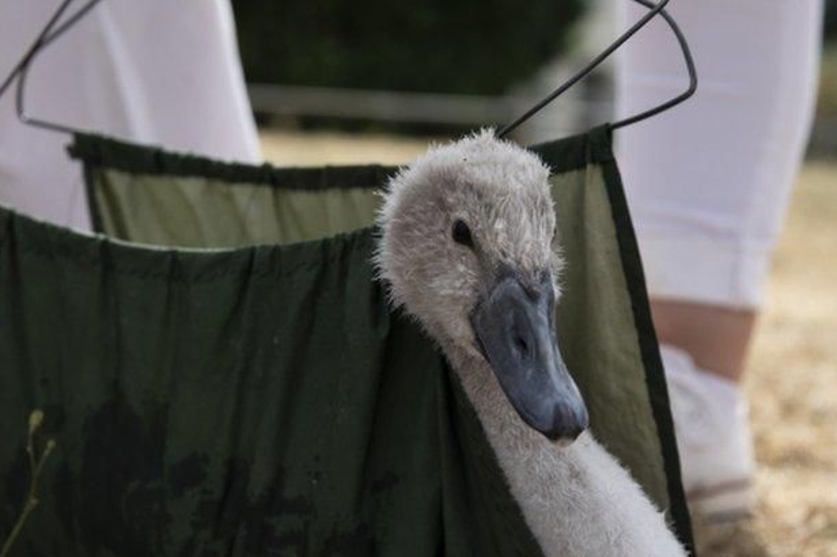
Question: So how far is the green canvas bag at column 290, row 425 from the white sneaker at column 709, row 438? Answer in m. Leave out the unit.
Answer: 0.45

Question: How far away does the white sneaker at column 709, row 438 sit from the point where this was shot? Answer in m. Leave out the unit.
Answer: 1.61

